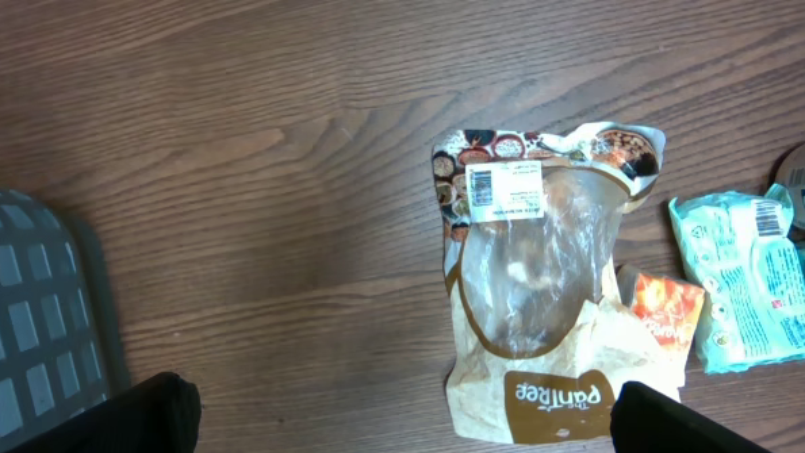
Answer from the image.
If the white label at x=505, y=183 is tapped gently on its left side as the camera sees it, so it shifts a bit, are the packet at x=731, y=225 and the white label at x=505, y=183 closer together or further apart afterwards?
closer together
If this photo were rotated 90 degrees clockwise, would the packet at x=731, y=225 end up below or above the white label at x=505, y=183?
below
